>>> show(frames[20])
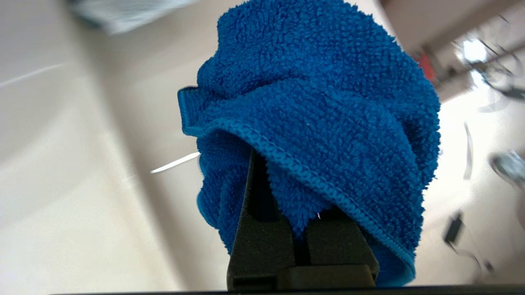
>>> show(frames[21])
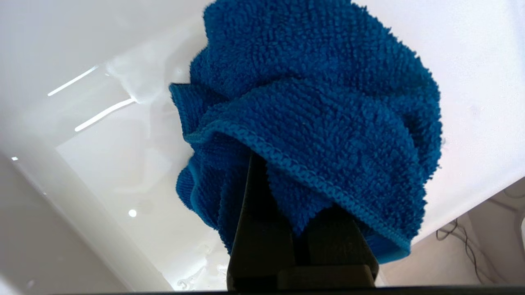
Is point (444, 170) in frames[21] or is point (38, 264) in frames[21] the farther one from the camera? Point (444, 170) in frames[21]
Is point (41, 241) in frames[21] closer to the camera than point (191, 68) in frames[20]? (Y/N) Y
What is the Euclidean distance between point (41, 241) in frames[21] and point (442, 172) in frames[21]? 29.4 cm
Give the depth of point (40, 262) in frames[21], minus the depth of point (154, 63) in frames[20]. -16.4 cm
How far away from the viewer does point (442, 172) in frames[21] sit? 20.9 cm
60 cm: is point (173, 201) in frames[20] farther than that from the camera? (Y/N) N
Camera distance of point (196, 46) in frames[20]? 33.6 cm
